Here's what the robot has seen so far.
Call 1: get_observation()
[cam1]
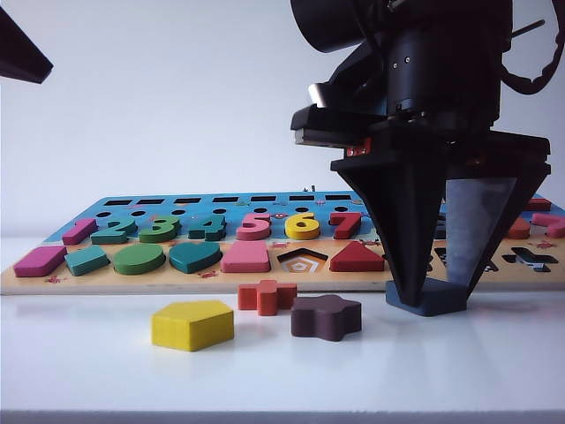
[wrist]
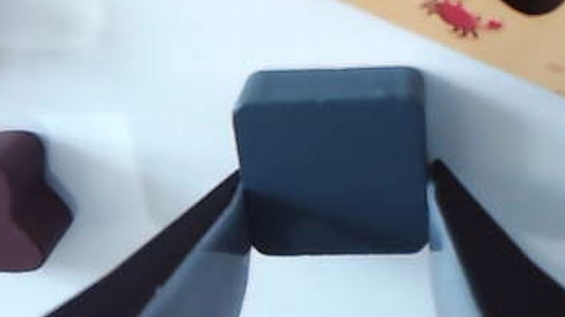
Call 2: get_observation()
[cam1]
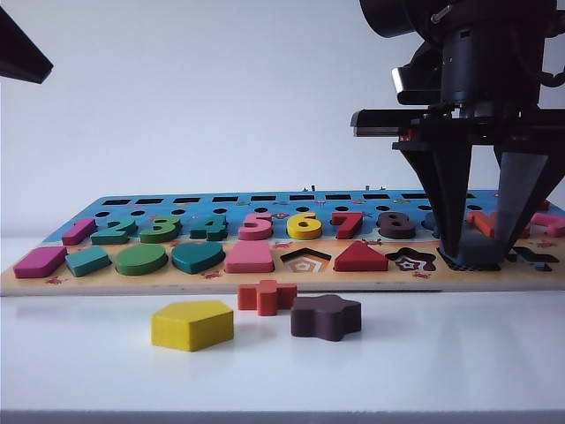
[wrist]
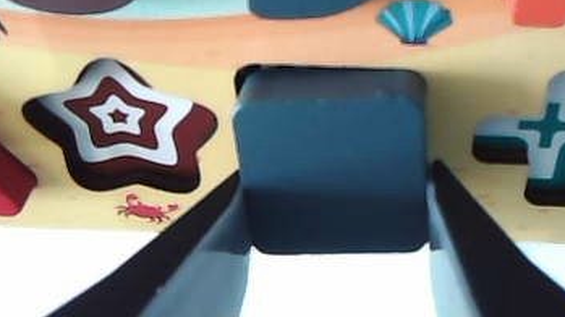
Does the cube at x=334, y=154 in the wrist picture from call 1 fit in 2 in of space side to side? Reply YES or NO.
YES
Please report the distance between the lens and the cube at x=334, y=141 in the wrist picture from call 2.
Roughly 4.7 in
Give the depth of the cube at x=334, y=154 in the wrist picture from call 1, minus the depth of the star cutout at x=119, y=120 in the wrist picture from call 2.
-0.8 in
